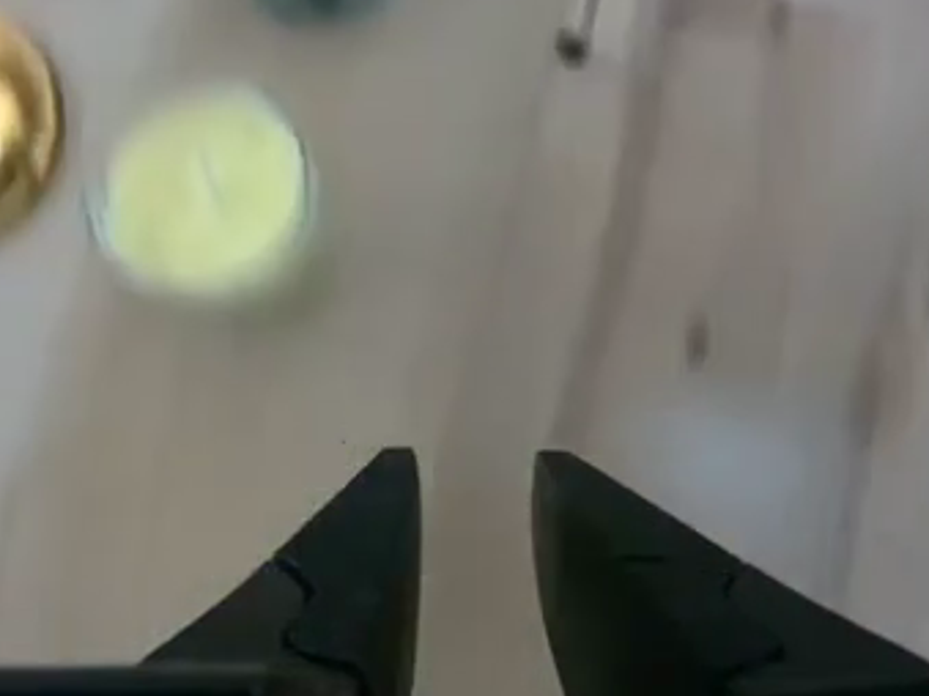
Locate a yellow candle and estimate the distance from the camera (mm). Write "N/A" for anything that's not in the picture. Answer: <206, 187>, 201 millimeters
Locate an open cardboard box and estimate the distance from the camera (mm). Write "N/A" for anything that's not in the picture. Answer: N/A
